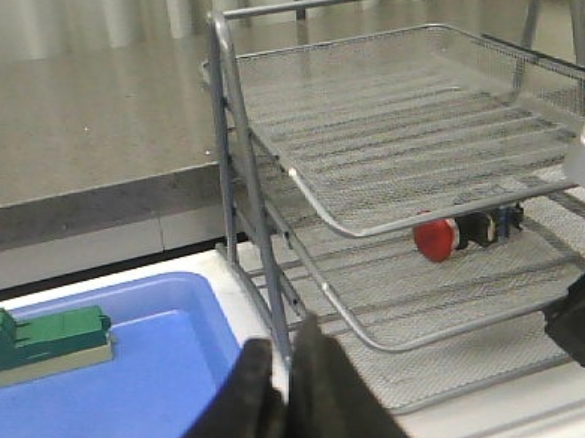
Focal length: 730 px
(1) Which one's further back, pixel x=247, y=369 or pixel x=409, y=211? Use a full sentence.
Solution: For pixel x=247, y=369 versus pixel x=409, y=211, the deeper object is pixel x=409, y=211.
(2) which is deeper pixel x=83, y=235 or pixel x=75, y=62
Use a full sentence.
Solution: From the camera's viewpoint, the farther of pixel x=83, y=235 and pixel x=75, y=62 is pixel x=75, y=62.
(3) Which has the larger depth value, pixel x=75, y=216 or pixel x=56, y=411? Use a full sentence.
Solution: When pixel x=75, y=216 and pixel x=56, y=411 are compared by camera distance, the farther is pixel x=75, y=216.
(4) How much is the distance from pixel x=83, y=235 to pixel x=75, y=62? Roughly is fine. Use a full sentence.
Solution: The distance separating pixel x=83, y=235 and pixel x=75, y=62 is roughly 56 cm.
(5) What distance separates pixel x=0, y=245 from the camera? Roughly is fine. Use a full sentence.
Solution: In camera coordinates, pixel x=0, y=245 has a depth of 69 cm.
